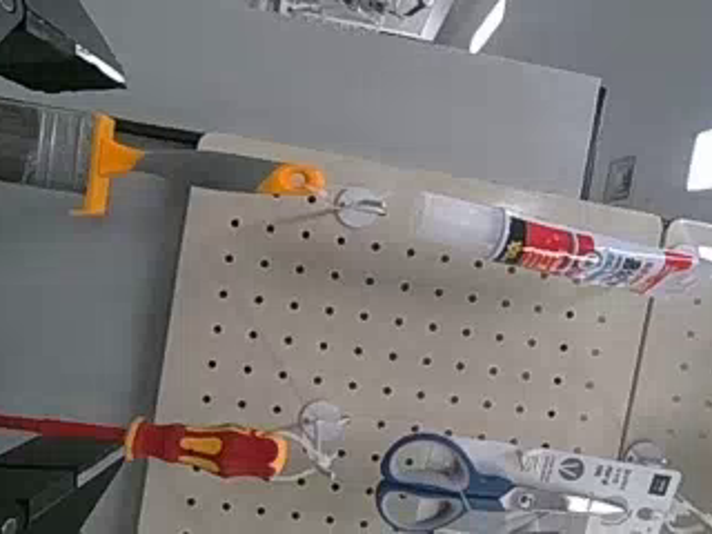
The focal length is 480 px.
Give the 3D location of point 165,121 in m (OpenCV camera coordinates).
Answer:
(-0.160, -0.123, 0.406)

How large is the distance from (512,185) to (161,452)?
34.8 cm

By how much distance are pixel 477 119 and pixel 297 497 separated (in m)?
0.362

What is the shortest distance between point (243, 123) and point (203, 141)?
4.2 cm

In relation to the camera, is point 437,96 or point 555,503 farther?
point 437,96

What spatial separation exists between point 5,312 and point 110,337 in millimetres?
88

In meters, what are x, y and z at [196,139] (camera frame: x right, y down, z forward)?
(-0.133, -0.107, 0.403)

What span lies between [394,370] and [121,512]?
10.77 inches

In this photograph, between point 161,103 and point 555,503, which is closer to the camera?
point 555,503

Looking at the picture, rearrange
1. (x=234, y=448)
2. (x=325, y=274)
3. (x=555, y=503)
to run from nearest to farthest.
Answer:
(x=234, y=448), (x=555, y=503), (x=325, y=274)

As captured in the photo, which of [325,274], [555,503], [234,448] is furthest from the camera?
[325,274]

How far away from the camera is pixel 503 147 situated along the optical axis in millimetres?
431

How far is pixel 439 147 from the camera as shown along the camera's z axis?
0.427 meters

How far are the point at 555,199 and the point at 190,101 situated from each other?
31.9cm

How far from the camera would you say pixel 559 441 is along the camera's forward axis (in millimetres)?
414

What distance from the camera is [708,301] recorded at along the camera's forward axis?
0.419 m

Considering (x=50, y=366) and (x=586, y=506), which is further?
(x=50, y=366)

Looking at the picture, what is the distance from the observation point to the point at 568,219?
407 mm

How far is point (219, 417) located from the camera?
394mm

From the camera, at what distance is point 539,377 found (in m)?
0.411

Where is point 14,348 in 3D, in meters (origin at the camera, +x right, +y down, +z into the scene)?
(-0.292, 0.070, 0.408)

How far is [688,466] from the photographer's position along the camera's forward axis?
423mm

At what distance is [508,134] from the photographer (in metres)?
0.432
